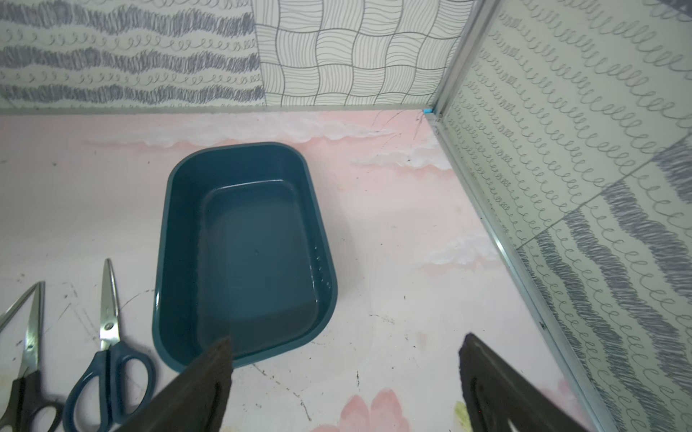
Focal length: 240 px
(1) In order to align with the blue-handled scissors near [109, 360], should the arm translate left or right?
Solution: Left.
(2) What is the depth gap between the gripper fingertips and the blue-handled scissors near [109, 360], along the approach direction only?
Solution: About 3.5 inches.
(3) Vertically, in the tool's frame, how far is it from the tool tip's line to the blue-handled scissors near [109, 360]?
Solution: 5.6 inches down.
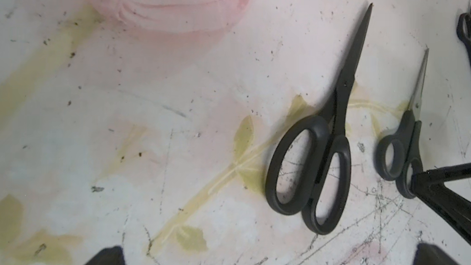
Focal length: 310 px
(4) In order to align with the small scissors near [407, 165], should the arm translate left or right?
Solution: Right.
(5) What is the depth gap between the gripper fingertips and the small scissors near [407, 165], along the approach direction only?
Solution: About 5.7 inches.
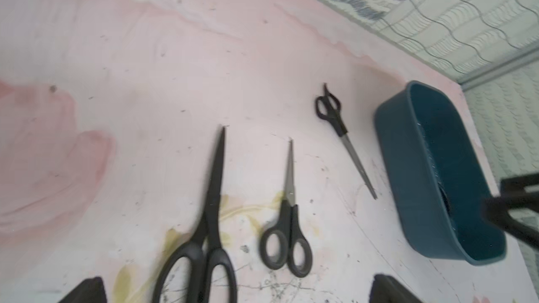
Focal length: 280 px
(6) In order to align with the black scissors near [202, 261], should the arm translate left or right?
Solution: Left.
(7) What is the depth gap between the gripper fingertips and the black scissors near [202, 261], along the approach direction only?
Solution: About 3.8 inches.
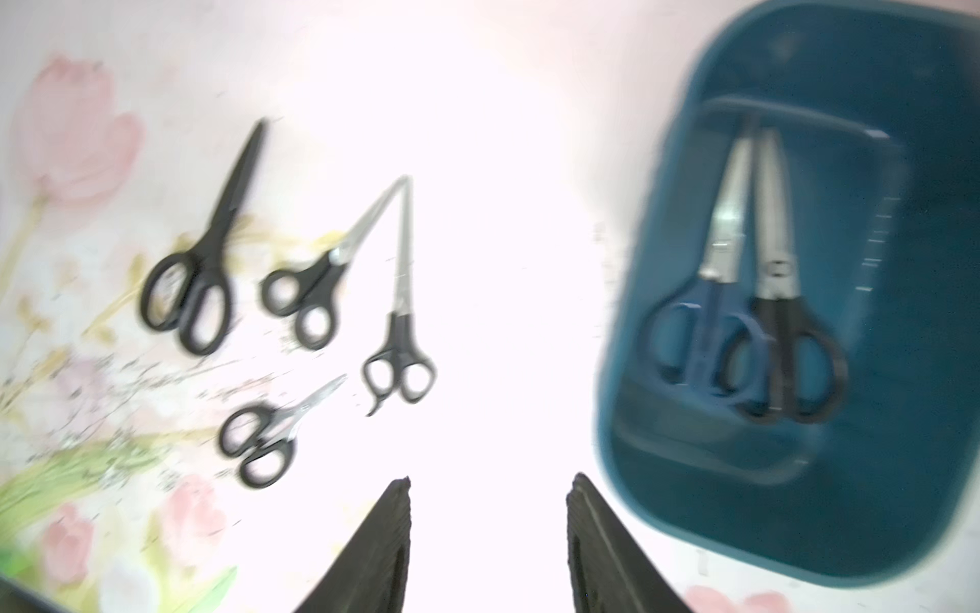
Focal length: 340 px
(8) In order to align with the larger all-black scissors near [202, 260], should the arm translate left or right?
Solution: Left.
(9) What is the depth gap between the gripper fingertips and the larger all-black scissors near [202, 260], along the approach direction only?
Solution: About 7.2 inches.
